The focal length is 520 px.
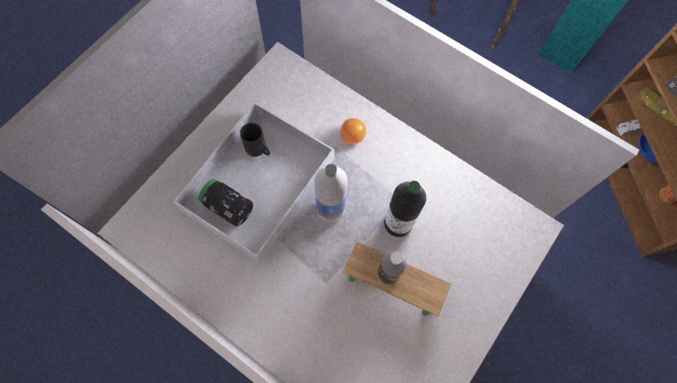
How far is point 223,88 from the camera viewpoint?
6.071ft

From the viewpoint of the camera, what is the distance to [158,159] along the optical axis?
1758 millimetres

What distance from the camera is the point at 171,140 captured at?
175.6 centimetres

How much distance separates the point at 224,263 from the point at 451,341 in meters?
0.689

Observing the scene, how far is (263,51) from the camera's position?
1936 millimetres

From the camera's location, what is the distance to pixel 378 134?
1682 millimetres

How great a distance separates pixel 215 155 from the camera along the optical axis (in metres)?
1.578

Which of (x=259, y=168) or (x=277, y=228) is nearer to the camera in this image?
(x=277, y=228)

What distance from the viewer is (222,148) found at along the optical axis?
1.593m

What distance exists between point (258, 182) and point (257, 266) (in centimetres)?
26.4

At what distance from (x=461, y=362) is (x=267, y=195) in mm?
744

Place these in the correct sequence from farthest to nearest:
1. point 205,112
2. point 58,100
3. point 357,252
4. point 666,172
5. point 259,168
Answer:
point 666,172 → point 205,112 → point 259,168 → point 357,252 → point 58,100

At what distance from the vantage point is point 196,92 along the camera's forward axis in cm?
171.9

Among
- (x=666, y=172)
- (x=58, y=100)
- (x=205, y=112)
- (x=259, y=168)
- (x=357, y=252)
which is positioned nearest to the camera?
(x=58, y=100)

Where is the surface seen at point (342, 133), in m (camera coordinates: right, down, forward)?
(0.014, -0.181, 1.619)

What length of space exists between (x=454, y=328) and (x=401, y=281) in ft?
0.692

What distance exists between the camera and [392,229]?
1.514 metres

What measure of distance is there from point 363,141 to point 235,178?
1.388 feet

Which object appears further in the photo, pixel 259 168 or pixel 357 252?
pixel 259 168

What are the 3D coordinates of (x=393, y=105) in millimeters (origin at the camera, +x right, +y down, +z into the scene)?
(210, -325, 1962)

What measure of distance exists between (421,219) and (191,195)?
0.707 m

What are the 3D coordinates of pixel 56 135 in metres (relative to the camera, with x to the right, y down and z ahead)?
(-0.704, -0.140, 1.290)
